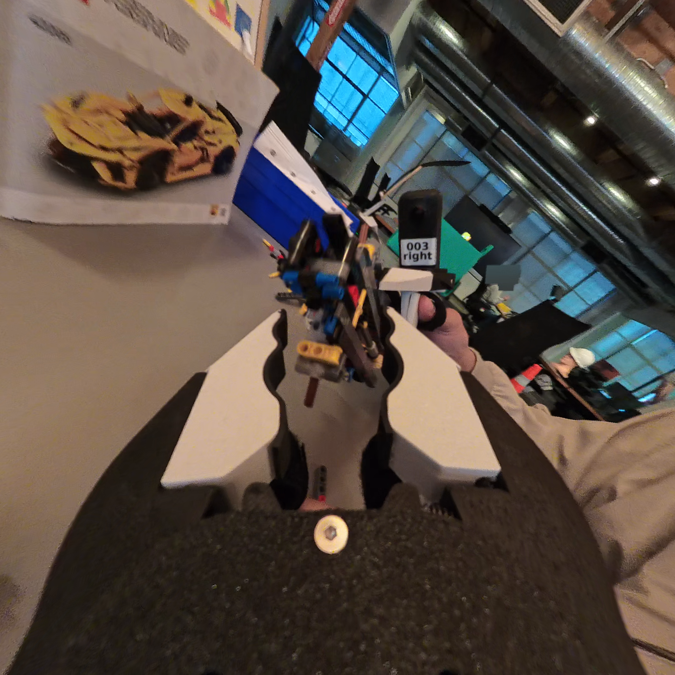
- For this photo, is the spot at pixel (49, 100) or the spot at pixel (467, 329) closer to the camera?
- the spot at pixel (49, 100)
- How far is the spot at pixel (319, 65) located from the spot at pixel (484, 466) (centimeters)? A rough figure will do. Write numbers in words.
- four hundred eighty-nine centimetres
- Straight-line distance, the spot at pixel (287, 533) to the spot at pixel (467, 329) (centimeters)? A rough figure will do. Write numbers in words.
- five hundred twenty-four centimetres
- Quick one: depth of the spot at pixel (673, 516) (centimeters)? A rough figure will do. Write numbers in words.
- twenty-seven centimetres
